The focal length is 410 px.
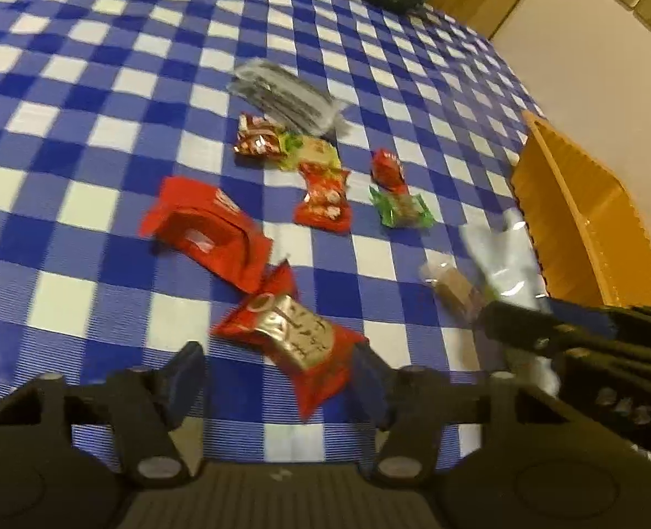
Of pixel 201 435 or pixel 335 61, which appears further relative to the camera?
pixel 335 61

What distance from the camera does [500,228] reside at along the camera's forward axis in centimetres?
33.6

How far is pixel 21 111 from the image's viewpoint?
19.0 centimetres

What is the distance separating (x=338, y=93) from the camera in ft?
1.10

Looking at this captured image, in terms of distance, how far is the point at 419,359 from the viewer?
22.7 cm

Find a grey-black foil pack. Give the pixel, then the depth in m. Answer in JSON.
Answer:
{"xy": [285, 95], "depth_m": 0.271}

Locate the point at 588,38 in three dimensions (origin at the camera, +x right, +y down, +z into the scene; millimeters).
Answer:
(441, -353, 489)

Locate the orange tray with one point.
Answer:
[583,211]

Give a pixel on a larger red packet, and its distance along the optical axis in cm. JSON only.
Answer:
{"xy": [203, 233], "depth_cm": 19.2}

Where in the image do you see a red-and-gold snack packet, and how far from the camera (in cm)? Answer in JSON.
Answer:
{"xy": [296, 337], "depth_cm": 17.4}

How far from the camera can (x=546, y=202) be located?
0.33 metres

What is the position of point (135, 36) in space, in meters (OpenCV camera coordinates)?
(-0.150, -0.186, 0.269)

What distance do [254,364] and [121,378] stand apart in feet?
0.33

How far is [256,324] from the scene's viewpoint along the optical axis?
0.570 ft

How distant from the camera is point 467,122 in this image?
1.376 feet

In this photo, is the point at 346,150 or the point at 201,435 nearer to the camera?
the point at 201,435

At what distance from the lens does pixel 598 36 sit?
18.49 inches

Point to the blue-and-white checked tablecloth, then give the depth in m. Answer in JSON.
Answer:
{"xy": [16, 123], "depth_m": 0.185}

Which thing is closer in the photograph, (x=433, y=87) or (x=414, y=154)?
(x=414, y=154)

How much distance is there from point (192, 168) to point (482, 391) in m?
0.20

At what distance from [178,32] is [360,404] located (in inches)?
12.60

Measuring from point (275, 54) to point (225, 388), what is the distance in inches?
11.42
